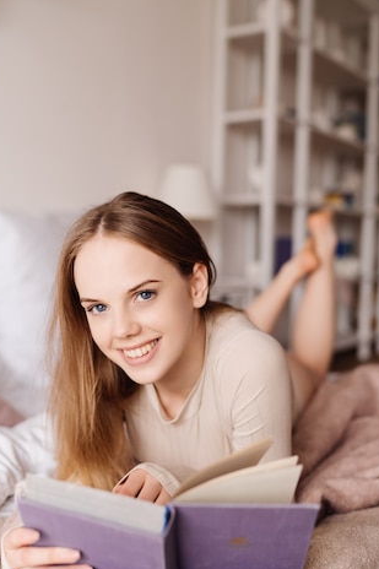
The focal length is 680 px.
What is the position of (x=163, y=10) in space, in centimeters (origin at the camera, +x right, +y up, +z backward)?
(-10, 112, -283)

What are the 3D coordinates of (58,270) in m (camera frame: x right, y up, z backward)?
(-0.19, 0.02, -1.00)

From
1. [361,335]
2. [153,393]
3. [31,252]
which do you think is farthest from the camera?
[361,335]

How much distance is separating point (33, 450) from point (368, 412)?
2.60 ft

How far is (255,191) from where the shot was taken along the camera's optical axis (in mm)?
3382

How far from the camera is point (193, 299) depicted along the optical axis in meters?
1.03

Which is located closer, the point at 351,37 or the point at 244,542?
the point at 244,542

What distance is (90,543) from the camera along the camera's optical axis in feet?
2.33

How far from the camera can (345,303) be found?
398cm

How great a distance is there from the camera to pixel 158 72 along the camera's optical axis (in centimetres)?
282

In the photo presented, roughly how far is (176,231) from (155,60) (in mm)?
2008

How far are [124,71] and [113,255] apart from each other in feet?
6.23

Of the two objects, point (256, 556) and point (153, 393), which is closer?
point (256, 556)

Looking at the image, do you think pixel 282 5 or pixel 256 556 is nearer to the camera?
pixel 256 556

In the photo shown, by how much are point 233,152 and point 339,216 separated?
1.27m

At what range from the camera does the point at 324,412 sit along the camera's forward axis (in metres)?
1.46

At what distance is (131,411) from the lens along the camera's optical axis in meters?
1.14

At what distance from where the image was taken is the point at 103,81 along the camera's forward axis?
2539mm

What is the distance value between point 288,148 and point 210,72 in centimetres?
82

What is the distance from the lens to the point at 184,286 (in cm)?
99

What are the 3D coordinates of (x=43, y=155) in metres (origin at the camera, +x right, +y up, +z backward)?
(-0.48, 0.43, -2.28)

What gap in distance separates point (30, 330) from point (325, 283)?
2.68 ft

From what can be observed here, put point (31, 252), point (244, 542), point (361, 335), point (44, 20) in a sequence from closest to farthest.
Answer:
point (244, 542) → point (31, 252) → point (44, 20) → point (361, 335)
